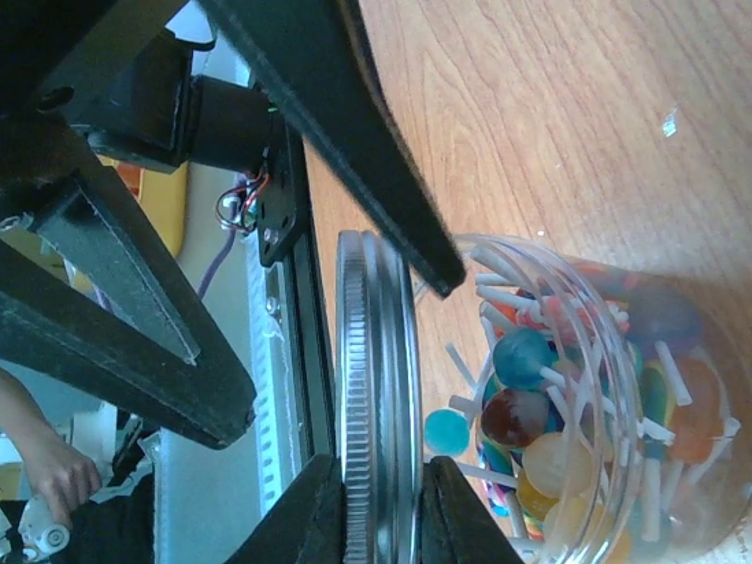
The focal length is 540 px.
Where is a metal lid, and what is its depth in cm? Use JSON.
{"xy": [378, 371], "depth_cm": 8.5}
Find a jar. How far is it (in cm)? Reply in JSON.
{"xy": [586, 396], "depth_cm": 10.4}
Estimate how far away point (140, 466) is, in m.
0.879
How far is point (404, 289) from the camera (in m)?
0.092
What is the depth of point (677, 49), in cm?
14.5
